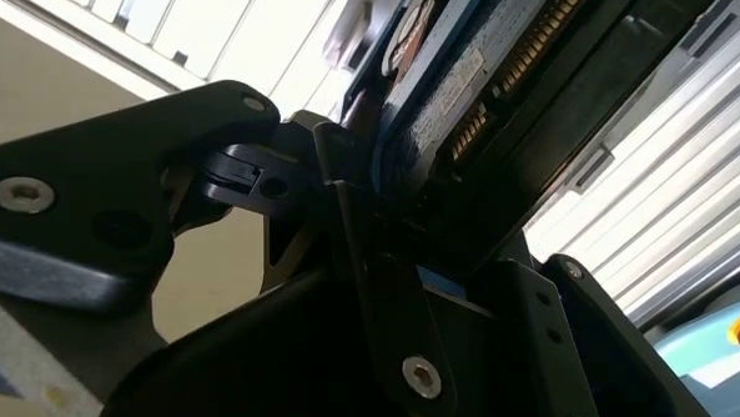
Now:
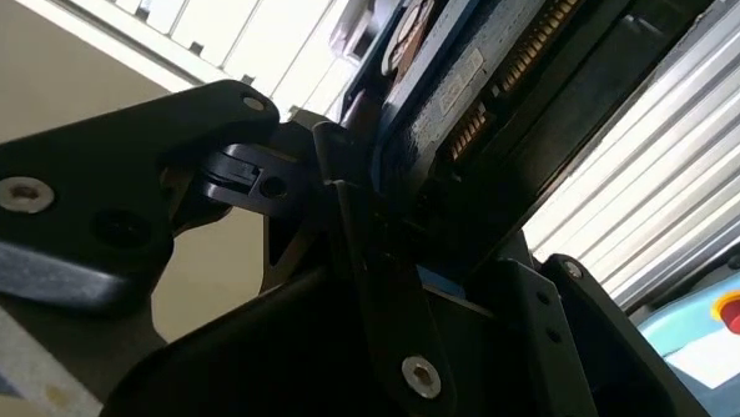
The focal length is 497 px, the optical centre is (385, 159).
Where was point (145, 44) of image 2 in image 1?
[124, 54]
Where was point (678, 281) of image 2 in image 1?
[692, 299]
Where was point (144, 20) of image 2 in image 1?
[122, 29]
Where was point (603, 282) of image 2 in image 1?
[615, 298]
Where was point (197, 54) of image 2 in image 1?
[181, 64]
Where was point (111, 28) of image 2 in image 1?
[87, 37]
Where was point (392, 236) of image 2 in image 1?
on the gripper
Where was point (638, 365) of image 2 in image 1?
on the gripper
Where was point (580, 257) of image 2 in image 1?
[589, 276]
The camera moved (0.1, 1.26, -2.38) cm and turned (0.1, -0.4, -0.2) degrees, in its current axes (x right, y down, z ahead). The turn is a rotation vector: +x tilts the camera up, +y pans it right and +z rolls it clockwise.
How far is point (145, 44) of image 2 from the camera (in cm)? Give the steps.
In image 1: (124, 54)
Lens distortion: small
With the camera's turn undone = (124, 54) rotated by (-0.1, 0.4, 0.2) degrees = (129, 54)
Shift in x = 129 - 145 = -16 px
Pixels from centre = 129 - 385 = -256 px
Depth = (focal length · move right - pixels from centre · move ahead) / shift = (497 · 0.1 - (-256) · (-2.38)) / (-16) = (49.7 - 609.28) / (-16) = -559.58 / (-16) = 35.0 cm
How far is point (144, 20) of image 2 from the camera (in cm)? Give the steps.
In image 1: (122, 29)
Lens distortion: small
With the camera's turn undone = (122, 29) rotated by (-0.1, 0.4, 0.2) degrees = (127, 29)
Shift in x = 127 - 144 = -17 px
Pixels from centre = 127 - 385 = -258 px
Depth = (focal length · move right - pixels from centre · move ahead) / shift = (497 · 0.1 - (-258) · (-2.38)) / (-17) = (49.7 - 614.04) / (-17) = -564.34 / (-17) = 33.2 cm
